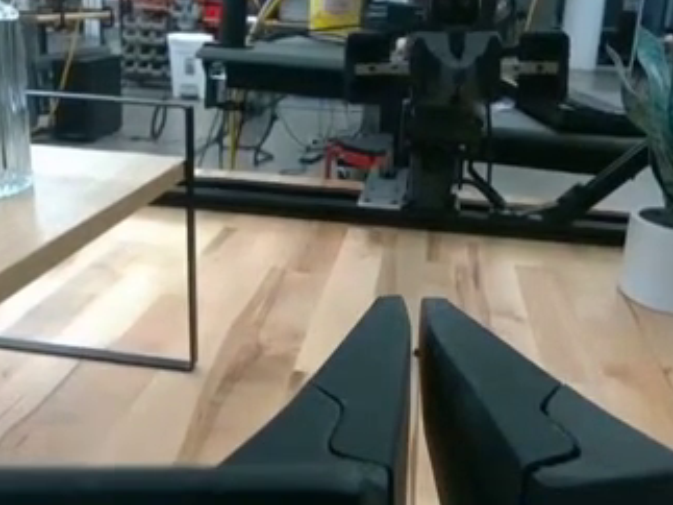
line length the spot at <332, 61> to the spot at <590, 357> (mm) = 686
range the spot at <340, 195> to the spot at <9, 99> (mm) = 500
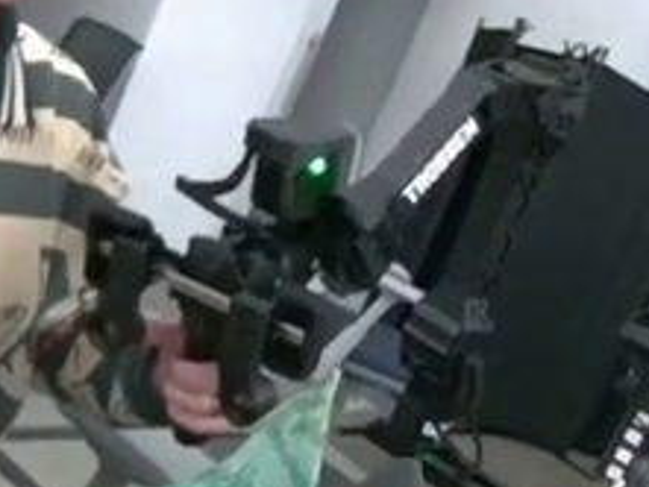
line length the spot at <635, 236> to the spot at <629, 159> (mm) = 323
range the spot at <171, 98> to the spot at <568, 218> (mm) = 1735
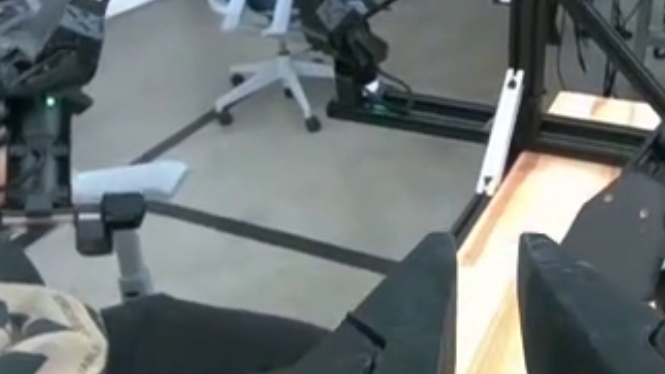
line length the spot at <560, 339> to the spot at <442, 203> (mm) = 2142
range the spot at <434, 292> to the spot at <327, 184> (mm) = 2295
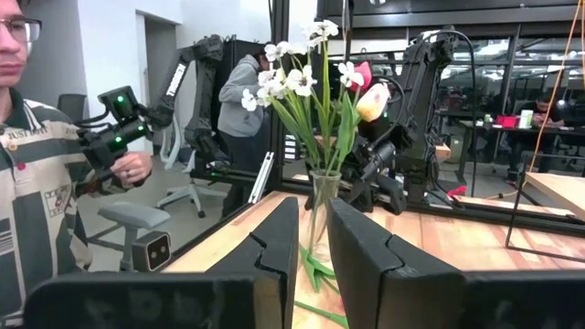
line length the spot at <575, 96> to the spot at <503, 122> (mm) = 1081
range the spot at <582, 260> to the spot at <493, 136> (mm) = 4193
